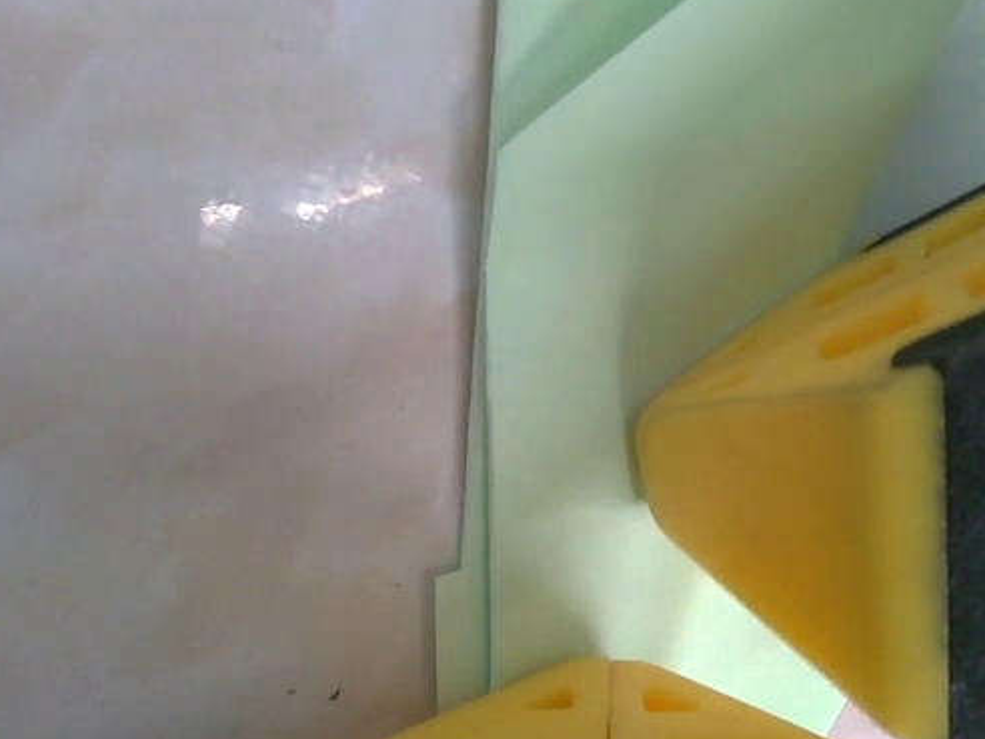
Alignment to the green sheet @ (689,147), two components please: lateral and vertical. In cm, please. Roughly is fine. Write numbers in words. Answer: one centimetre right; six centimetres up
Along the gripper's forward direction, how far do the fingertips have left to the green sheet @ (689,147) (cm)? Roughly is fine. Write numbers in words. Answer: two centimetres
